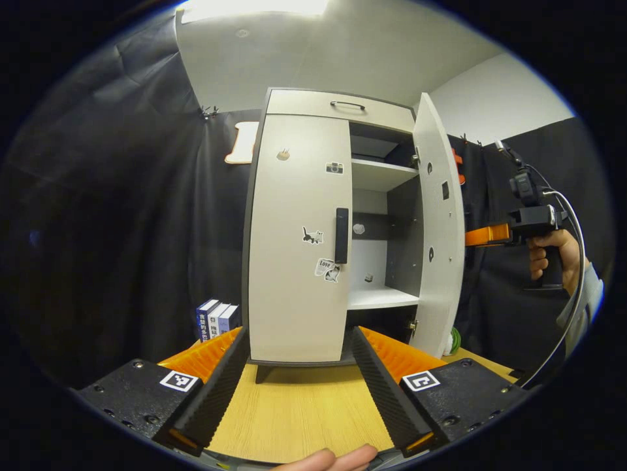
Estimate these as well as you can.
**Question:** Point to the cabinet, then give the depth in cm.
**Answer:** (302,229), 49 cm

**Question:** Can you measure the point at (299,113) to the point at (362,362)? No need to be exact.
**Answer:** 65 cm

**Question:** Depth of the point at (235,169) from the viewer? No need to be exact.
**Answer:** 90 cm

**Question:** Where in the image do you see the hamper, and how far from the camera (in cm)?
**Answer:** I can't tell, because I don't see any hamper.

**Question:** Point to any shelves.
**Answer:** (380,297)

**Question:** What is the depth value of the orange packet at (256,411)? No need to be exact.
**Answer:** There isn't an orange packet in this view.

